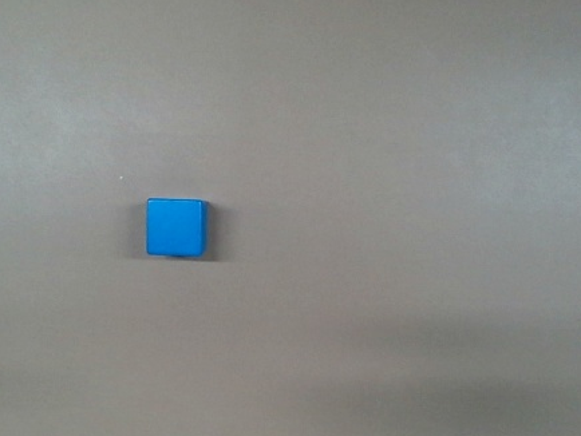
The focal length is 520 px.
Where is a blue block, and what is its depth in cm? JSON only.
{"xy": [176, 220], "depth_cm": 45.3}
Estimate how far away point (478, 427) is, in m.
0.524
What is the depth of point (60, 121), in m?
0.495
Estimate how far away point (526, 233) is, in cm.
49.6
